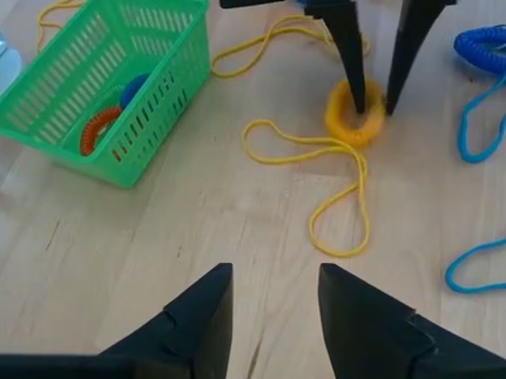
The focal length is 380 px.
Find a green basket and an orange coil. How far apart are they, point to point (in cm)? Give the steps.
Green basket: at (127, 39), depth ≈ 33.5 cm
Orange coil: at (93, 128), depth ≈ 28.8 cm
Gap in the image plane ≈ 9.1 cm
Depth gap = 33.5 − 28.8 = 4.7 cm
Total distance = √(gap in the image plane² + depth gap²) = √(9.1² + 4.7²) = 10.2 cm
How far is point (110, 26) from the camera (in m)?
0.324
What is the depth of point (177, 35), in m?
0.306
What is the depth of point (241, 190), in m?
0.256
